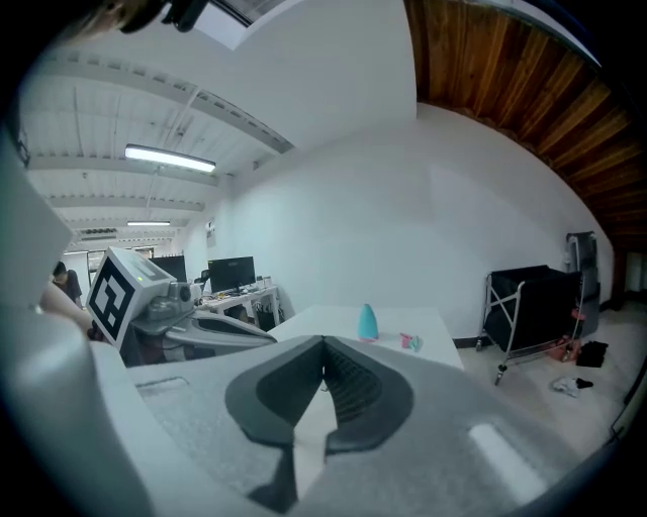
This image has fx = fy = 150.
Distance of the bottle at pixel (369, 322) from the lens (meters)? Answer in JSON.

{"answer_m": 0.54}

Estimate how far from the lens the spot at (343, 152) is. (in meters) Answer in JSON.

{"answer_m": 1.54}

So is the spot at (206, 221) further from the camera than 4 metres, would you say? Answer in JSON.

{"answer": false}

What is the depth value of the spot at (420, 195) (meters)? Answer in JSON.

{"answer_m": 1.25}

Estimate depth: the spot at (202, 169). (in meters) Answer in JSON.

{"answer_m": 1.51}

